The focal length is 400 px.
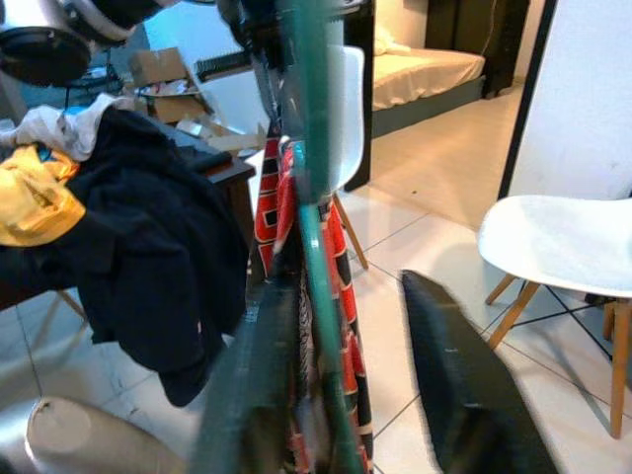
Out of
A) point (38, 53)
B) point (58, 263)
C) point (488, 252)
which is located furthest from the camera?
point (488, 252)

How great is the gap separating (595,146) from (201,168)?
102.4 centimetres

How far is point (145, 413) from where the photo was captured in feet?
3.409

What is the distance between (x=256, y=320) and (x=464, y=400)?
40 millimetres

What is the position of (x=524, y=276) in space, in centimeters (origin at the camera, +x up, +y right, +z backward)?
(-9.5, 43.6, -80.6)

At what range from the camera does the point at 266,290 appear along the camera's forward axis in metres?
0.083

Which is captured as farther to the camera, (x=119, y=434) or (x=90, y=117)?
(x=90, y=117)

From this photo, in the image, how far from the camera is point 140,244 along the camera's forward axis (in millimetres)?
522

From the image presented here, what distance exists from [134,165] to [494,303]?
3.607 feet

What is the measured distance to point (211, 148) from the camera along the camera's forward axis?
76.5 centimetres

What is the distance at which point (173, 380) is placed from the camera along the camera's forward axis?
0.671m

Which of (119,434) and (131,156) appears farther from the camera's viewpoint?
(131,156)

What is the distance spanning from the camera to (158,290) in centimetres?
55.1

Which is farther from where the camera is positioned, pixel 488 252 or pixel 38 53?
pixel 488 252

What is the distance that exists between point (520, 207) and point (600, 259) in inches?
8.68

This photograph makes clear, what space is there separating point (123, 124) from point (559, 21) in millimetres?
1096

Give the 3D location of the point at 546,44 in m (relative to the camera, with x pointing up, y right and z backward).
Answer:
(0.497, 0.636, -1.068)

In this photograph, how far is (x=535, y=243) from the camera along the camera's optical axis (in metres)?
0.911

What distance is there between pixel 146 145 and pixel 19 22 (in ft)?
0.957

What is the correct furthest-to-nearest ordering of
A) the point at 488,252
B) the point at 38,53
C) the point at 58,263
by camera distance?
the point at 488,252 > the point at 58,263 > the point at 38,53

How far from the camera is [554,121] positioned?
43.69 inches

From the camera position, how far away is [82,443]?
0.335 meters

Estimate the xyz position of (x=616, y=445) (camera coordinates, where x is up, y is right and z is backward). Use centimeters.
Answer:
(-47.6, 67.2, -86.9)
